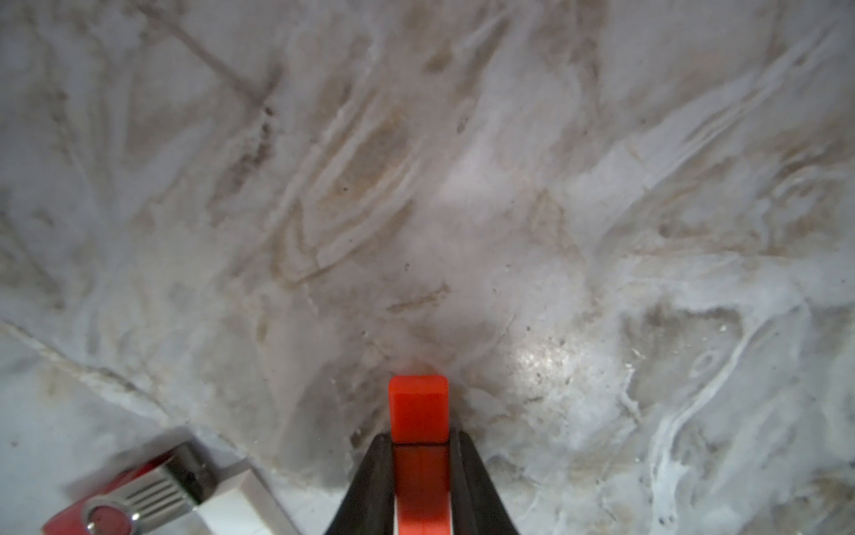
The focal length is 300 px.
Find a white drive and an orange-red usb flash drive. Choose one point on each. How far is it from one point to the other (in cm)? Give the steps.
White drive: pixel (241, 505), depth ≈ 9.3 cm
Orange-red usb flash drive: pixel (419, 407), depth ≈ 8.2 cm
Gap across the image ≈ 6.5 cm
Depth gap = 9.3 - 8.2 = 1.1 cm
Straight-line distance = sqrt(gap across the image^2 + depth gap^2) = sqrt(6.5^2 + 1.1^2) = 6.6 cm
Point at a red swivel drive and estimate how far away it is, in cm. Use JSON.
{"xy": [124, 495], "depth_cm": 8.9}
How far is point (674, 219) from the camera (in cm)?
7.7
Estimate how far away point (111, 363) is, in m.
0.089
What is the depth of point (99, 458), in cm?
9.8
